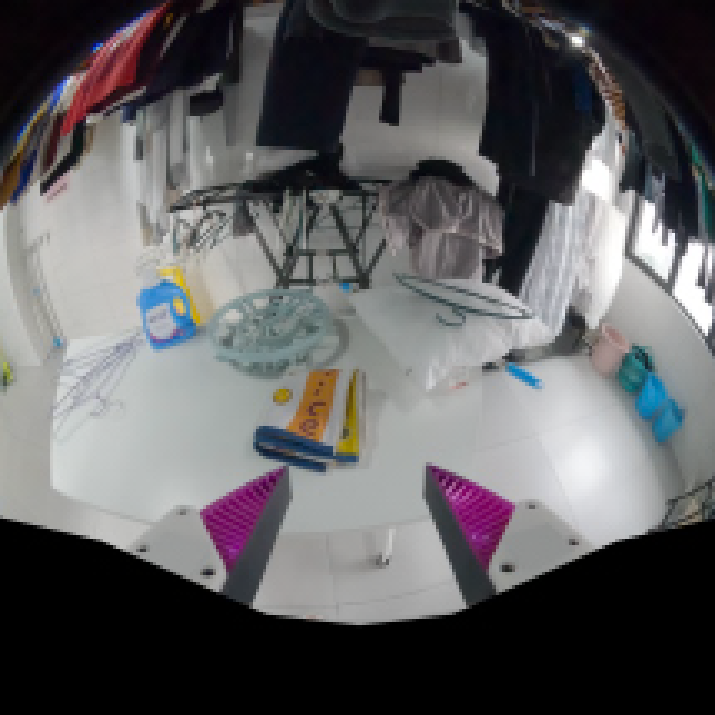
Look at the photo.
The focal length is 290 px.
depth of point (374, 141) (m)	1.341
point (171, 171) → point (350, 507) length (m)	1.253
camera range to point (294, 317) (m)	0.754
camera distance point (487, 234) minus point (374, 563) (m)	0.188
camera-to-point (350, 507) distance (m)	0.423
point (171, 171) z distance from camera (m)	0.766
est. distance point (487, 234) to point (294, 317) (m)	0.961
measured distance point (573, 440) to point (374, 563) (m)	1.445
